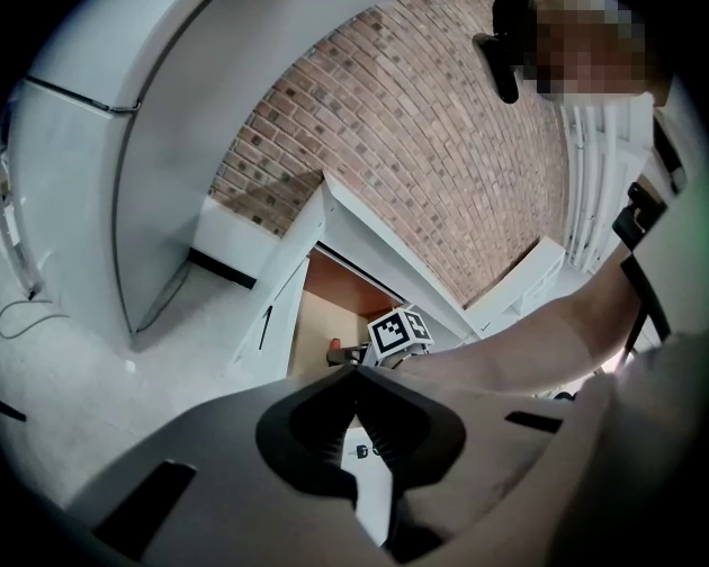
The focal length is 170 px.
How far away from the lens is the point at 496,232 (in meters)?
1.09

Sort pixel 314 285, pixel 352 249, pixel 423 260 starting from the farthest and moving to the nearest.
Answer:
pixel 423 260
pixel 314 285
pixel 352 249

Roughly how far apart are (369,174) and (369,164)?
4.6cm

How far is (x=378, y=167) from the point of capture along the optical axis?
0.69 meters

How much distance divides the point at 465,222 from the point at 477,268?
1.811 feet

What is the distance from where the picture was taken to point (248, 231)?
2.382 ft

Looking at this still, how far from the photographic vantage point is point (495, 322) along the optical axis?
71.50 inches

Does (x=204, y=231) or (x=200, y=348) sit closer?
(x=200, y=348)

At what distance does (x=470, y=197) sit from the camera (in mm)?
867

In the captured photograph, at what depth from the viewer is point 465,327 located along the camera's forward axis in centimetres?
55.2

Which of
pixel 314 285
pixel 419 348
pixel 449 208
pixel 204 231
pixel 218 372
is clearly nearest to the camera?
pixel 419 348

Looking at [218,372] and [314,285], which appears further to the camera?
[218,372]

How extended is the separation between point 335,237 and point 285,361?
20.9 cm

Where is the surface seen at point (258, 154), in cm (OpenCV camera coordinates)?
(-39.8, -53.4, 55.2)

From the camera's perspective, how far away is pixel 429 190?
80.7 cm

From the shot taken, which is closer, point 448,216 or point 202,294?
point 202,294

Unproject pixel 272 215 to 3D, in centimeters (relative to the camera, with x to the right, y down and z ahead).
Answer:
(-38.6, -32.3, 73.3)

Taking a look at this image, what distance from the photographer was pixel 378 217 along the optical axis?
0.86 meters

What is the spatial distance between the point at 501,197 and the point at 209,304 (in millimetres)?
1862

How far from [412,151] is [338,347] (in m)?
0.88

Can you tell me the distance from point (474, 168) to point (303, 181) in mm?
939

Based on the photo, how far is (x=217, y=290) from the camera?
0.74m

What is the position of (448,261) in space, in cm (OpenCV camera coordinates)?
(70.0, -16.4, 117.4)
